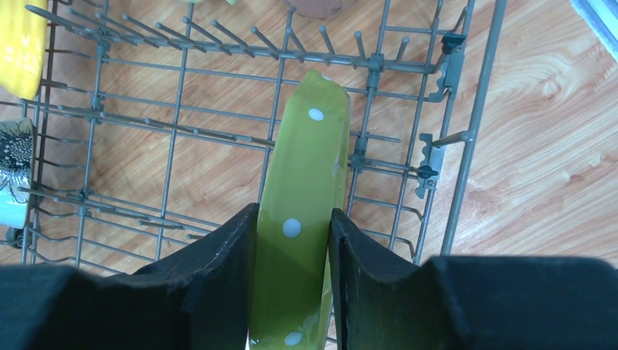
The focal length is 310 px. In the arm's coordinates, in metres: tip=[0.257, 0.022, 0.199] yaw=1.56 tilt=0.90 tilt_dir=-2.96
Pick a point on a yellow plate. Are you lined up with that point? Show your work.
Yellow plate: pixel (22, 25)
Where the gripper would land if lowered straight down: (293, 210)
Offset right in the picture ≈ -0.280 m
Offset up in the picture ≈ 0.155 m
Picture right, in the arm's axes = (cos(yaw), sin(yaw)) = (cos(1.56), sin(1.56)) = (0.011, 1.000)
Picture up, in the arm's axes = (-sin(yaw), cos(yaw)) = (-1.000, 0.011)
Move = offset right · picture right + offset up · picture up = -0.280 · (0.011, 1.000) + 0.155 · (-1.000, 0.011) = (-0.158, -0.278) m
Goal = tip + move = (0.257, 0.022) + (-0.158, -0.278) = (0.099, -0.256) m
Length of the move = √((-0.158)² + (-0.278)²) = 0.320 m
Lined up (within 0.02 m)? 0.320 ≥ 0.02, so no
